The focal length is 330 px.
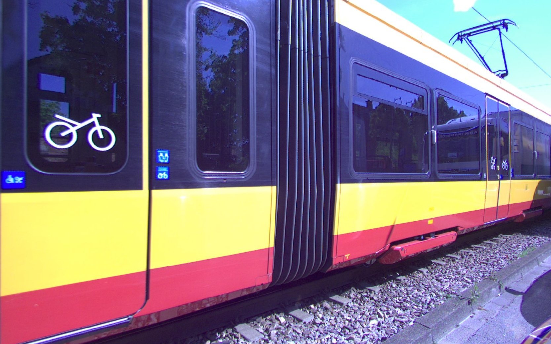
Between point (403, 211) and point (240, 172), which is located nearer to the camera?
point (240, 172)

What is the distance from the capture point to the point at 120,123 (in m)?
1.96

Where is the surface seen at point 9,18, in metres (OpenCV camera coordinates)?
(-1.33, -0.74, 1.65)

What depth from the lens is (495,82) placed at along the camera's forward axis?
253 inches

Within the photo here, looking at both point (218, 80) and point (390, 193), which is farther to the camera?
point (390, 193)

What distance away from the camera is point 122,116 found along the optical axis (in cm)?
201

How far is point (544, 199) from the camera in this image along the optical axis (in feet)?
29.9

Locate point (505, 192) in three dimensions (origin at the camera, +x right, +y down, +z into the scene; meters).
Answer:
(4.79, 0.40, 6.82)

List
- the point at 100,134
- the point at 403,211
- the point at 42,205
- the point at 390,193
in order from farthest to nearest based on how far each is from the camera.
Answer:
1. the point at 403,211
2. the point at 390,193
3. the point at 100,134
4. the point at 42,205

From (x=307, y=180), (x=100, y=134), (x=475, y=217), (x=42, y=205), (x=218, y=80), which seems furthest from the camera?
(x=475, y=217)

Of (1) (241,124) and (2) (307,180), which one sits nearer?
(1) (241,124)

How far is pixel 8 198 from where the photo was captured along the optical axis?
5.41 feet

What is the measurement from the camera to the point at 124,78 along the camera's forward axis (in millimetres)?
1996

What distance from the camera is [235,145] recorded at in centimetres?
251

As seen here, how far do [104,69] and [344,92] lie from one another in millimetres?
2300

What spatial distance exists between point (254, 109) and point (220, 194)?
763 millimetres

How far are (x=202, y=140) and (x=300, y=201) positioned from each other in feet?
3.34

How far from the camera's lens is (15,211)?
168 cm

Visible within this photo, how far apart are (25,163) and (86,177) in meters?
0.28

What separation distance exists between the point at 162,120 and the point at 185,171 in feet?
1.31

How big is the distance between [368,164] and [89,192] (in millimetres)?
2748

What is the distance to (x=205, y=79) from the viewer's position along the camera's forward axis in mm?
2501

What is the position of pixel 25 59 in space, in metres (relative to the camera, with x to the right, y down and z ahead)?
(-1.31, -0.57, 1.72)
